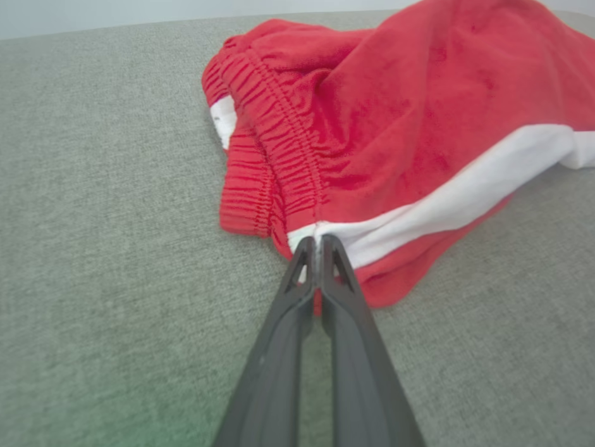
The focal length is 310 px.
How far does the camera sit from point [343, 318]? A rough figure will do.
7 cm

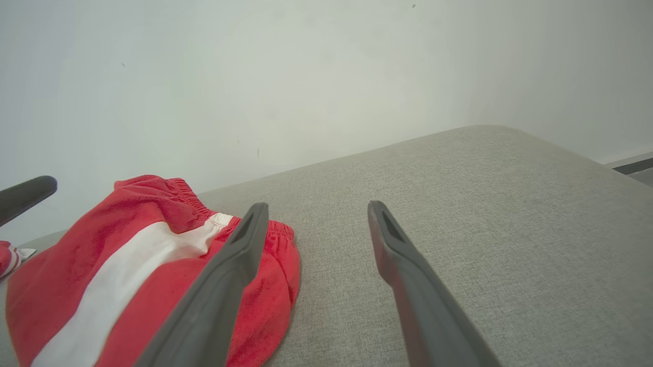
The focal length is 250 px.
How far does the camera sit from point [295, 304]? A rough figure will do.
20 cm

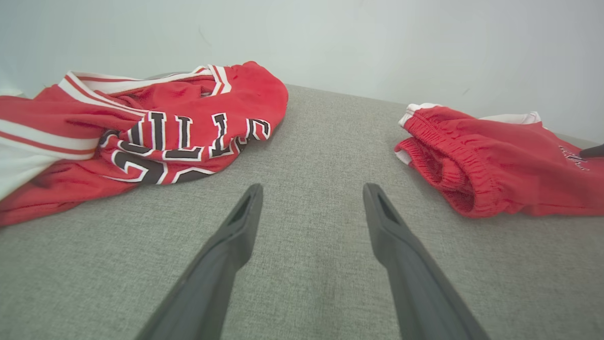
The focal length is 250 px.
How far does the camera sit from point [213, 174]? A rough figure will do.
21 cm

